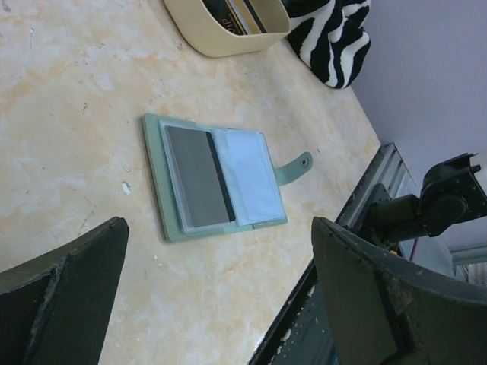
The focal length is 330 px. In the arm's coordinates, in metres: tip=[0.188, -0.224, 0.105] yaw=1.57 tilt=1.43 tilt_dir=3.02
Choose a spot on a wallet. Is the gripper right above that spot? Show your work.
Wallet: at (218, 179)
Spot straight below the gripper: (124, 268)
Offset right in the image ≈ 0.070 m
Offset up in the image ≈ 0.089 m
Image right, in the arm's axes = (cos(yaw), sin(yaw)) = (cos(1.57), sin(1.57)) = (0.001, 1.000)
Image up, in the arm's axes = (-sin(yaw), cos(yaw)) = (-1.000, 0.001)
Move = offset right · image right + offset up · image up = 0.070 · (0.001, 1.000) + 0.089 · (-1.000, 0.001) = (-0.089, 0.070) m
Goal = tip + move = (0.188, -0.224) + (-0.089, 0.070) = (0.099, -0.154) m
Length of the move = √((-0.089)² + 0.070²) = 0.113 m
Lined up (within 0.02 m)? 0.113 ≥ 0.02, so no
